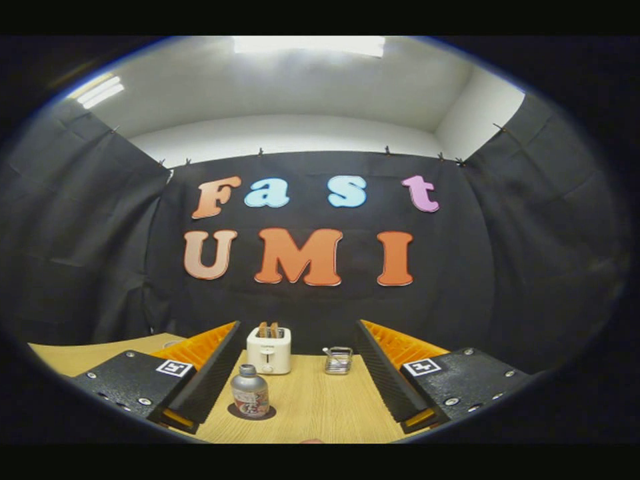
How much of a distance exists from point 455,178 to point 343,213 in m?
0.764

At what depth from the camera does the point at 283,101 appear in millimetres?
1302

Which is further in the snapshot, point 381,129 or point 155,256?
point 381,129

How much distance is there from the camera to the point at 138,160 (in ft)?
2.737

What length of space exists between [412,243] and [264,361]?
834 mm

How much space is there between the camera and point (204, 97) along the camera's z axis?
3.586 ft

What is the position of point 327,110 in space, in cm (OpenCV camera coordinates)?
(9.4, -116.6, 142.8)

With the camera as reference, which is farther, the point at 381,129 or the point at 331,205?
the point at 381,129

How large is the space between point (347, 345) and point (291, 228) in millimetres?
662

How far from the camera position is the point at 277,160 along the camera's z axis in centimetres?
111.6

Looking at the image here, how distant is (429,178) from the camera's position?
1092mm

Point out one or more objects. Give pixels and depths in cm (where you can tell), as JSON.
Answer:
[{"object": "small clear container", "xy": [338, 360]}, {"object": "white toaster", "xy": [269, 351], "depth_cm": 53.6}, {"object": "table", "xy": [322, 406], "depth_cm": 38.8}, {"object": "coaster", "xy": [271, 413]}]

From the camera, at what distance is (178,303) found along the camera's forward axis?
36.17 inches

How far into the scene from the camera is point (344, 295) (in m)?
0.909

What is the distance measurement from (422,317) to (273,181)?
41.74 inches

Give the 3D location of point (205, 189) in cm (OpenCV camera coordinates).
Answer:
(-63.6, -33.6, 108.4)

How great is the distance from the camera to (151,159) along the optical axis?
0.937 m
